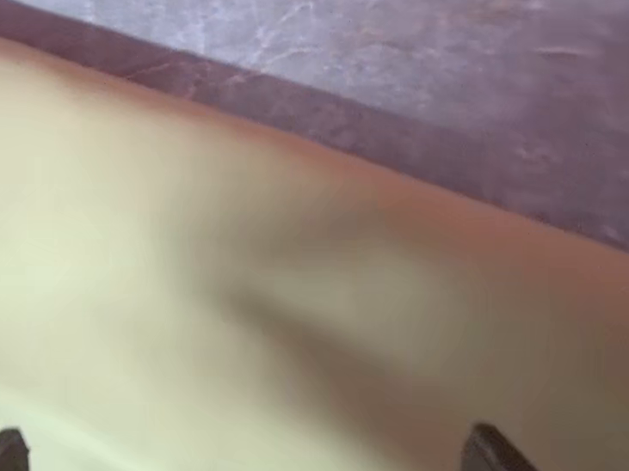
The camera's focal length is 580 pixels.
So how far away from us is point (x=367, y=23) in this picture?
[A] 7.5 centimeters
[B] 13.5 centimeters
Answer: [B] 13.5 centimeters
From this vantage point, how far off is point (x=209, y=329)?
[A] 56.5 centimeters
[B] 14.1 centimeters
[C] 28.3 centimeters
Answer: [B] 14.1 centimeters
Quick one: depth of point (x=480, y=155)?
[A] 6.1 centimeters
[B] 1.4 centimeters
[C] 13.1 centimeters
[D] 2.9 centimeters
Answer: [C] 13.1 centimeters
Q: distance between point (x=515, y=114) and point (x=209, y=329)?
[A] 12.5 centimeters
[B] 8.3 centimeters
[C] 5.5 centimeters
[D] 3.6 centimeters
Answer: [B] 8.3 centimeters
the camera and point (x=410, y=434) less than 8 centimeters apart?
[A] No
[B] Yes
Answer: [A] No
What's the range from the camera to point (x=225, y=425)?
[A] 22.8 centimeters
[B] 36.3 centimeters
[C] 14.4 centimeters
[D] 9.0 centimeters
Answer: [C] 14.4 centimeters
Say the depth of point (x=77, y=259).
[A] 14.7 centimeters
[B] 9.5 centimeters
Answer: [A] 14.7 centimeters
